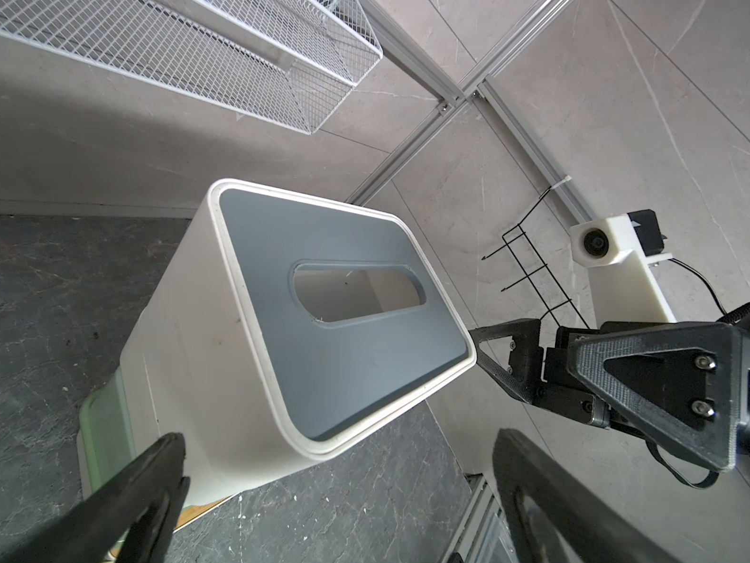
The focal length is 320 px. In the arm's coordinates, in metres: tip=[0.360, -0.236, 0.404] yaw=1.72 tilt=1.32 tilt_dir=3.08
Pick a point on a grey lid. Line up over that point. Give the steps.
Grey lid: pixel (347, 364)
Where the gripper would land: (302, 471)
Offset right in the image ~ 0.016 m
Offset up in the image ~ 0.041 m
Image right, in the arm's axes = (cos(yaw), sin(yaw)) = (cos(1.72), sin(1.72)) = (-0.149, 0.989)
Image up, in the arm's axes = (-sin(yaw), cos(yaw)) = (-0.989, -0.149)
Move = offset right * image right + offset up * image up = 0.016 * (-0.149, 0.989) + 0.041 * (-0.989, -0.149) = (-0.043, 0.010) m
Target = tip + move = (0.360, -0.236) + (-0.043, 0.010) = (0.317, -0.226) m
Distance to move = sqrt((-0.043)**2 + 0.010**2) = 0.044 m
Already lined up (within 0.02 m)? 0.044 >= 0.02, so no
